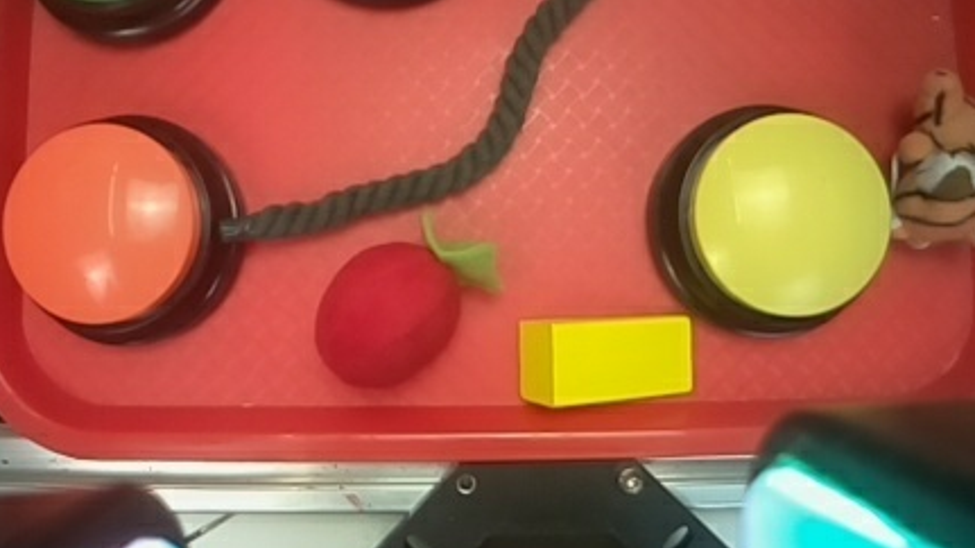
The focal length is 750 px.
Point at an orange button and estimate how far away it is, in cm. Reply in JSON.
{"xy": [107, 225], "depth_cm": 25.6}
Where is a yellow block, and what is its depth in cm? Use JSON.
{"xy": [605, 363], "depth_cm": 27.4}
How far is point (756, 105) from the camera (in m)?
0.286
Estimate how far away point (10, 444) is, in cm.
29.0
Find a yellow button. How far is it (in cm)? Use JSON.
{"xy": [788, 216], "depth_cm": 25.7}
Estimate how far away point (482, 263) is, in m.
0.263
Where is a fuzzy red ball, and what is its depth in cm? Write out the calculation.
Pixel: (390, 318)
Edge pixels: (330, 371), (440, 260)
Apparent size = √((440 − 330)² + (371 − 260)²) = 156 px
Actual size ≈ 5.5 cm
Distance = focal length × actual size ÷ apparent size = 750 × 5.5 ÷ 156 = 26.4 cm
